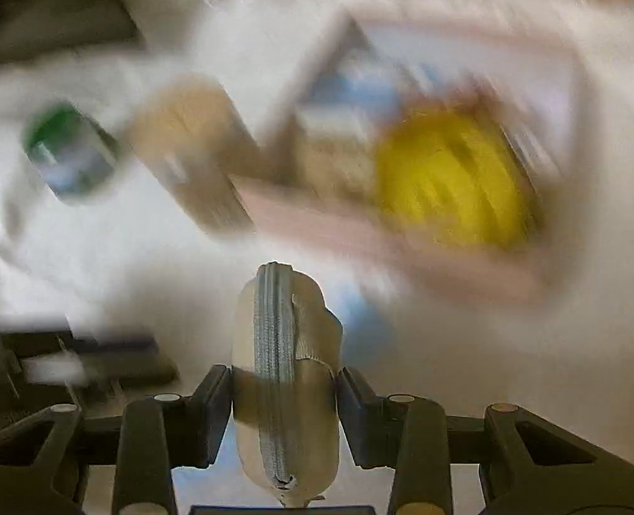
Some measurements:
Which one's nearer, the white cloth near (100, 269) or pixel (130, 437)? Pixel (130, 437).
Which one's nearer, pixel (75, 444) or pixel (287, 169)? Pixel (75, 444).
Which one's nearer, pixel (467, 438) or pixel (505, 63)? Pixel (467, 438).
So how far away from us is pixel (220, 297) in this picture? 312 mm.
